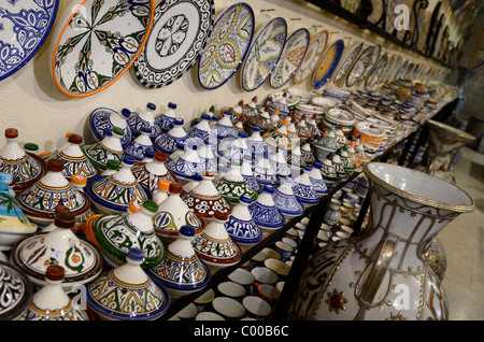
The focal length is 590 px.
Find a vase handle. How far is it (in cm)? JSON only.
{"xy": [378, 271], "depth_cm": 160.7}
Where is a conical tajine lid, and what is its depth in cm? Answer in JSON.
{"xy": [58, 255], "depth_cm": 101.8}
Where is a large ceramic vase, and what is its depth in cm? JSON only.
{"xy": [385, 253], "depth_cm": 161.5}
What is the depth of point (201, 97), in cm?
181.1
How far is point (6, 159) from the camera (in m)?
1.146
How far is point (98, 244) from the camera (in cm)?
110.1
